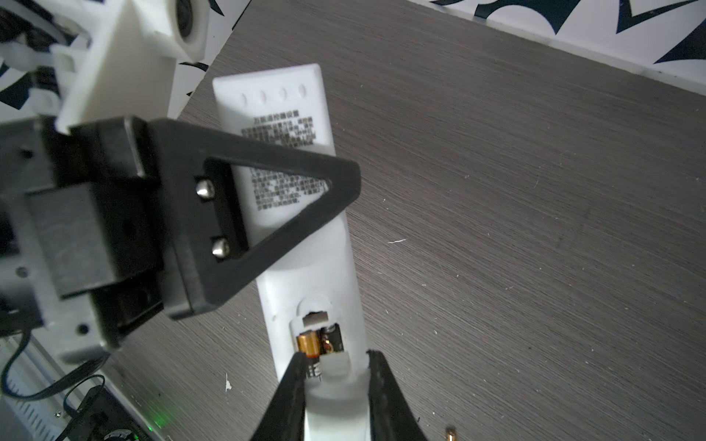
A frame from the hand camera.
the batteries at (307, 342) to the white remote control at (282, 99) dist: 10.3 cm.
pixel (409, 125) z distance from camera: 36.2 cm.
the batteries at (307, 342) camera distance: 11.4 cm.
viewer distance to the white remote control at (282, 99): 10.9 cm.
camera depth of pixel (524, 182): 31.9 cm.
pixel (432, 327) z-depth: 30.6 cm.
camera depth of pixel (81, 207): 6.6 cm.
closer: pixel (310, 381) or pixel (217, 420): Pixel (310, 381).
